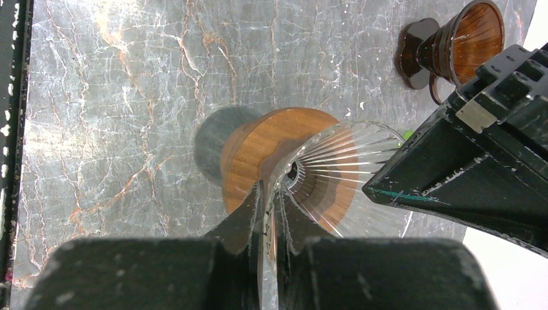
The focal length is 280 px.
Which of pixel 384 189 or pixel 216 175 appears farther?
pixel 216 175

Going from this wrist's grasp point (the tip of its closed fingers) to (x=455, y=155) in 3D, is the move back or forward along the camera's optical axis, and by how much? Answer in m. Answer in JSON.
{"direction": "back", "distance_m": 0.031}

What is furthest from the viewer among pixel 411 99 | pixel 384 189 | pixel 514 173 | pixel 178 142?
pixel 411 99

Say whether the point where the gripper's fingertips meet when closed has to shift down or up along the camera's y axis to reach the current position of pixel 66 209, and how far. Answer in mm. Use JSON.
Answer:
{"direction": "down", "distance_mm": 32}

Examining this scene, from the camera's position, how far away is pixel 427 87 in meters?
0.42

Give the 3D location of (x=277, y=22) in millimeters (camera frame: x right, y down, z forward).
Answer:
(5, -144, 302)

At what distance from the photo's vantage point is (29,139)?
0.757ft

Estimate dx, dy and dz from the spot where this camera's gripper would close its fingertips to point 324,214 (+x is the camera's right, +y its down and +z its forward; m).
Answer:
(0.038, 0.024, 0.046)

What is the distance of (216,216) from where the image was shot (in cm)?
31.8

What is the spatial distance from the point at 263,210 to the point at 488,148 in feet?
0.29

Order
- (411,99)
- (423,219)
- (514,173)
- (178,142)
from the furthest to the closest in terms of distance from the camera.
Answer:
1. (423,219)
2. (411,99)
3. (178,142)
4. (514,173)

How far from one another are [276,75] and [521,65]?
0.24 m

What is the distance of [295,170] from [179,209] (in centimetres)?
16.0

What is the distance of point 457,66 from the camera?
0.38 metres

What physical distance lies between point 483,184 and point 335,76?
257 mm

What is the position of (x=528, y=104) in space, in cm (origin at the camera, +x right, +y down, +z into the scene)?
(7.9, -1.6, 8.5)

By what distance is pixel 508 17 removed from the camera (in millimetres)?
475

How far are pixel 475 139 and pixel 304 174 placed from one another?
110 millimetres

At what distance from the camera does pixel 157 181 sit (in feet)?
0.93

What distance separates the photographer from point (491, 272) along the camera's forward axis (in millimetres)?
539

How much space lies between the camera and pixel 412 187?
0.14 meters

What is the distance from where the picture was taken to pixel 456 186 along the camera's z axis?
0.13 m

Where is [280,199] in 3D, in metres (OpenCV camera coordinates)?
(0.003, 0.018, 0.112)

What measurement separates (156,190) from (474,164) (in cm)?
26.5

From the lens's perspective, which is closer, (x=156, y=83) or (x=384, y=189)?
(x=384, y=189)

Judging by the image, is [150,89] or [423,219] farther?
[423,219]

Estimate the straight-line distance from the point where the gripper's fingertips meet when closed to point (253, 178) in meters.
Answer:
0.03
